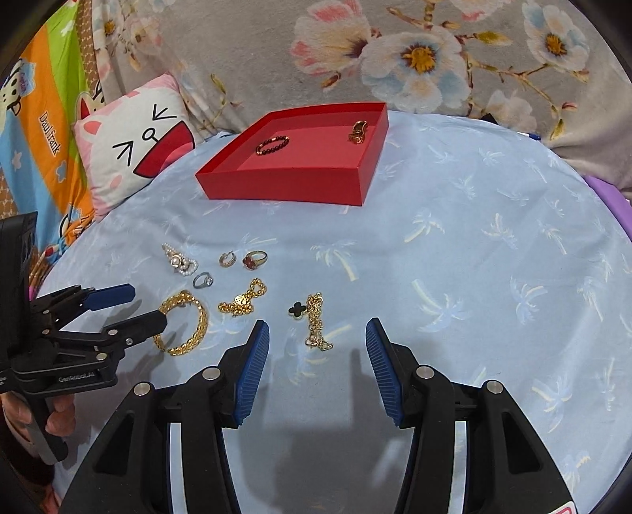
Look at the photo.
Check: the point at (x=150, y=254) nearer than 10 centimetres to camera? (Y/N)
N
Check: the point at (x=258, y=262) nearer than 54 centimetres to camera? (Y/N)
Y
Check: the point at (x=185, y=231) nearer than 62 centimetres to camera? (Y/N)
Y
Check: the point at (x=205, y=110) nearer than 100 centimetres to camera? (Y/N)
Y
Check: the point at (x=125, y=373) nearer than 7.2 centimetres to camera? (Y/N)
N
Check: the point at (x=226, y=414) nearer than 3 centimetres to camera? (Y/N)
N
